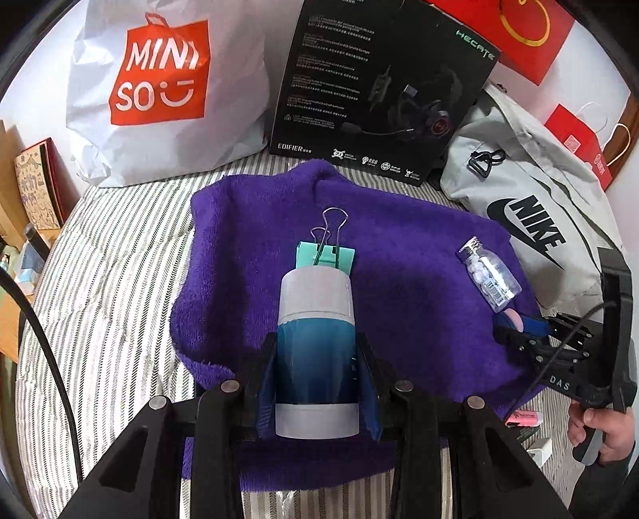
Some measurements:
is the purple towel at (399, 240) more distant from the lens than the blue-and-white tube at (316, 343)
yes
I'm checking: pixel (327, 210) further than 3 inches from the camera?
yes
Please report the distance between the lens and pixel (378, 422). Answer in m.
The camera is separated from pixel (378, 422) by 0.063 metres.
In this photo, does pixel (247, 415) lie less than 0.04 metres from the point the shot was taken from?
no
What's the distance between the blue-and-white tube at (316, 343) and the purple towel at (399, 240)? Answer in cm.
The blue-and-white tube at (316, 343) and the purple towel at (399, 240) sit about 17.0 centimetres from each other.
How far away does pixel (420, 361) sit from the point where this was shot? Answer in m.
The distance from the camera to pixel (420, 361) is 0.167 metres.
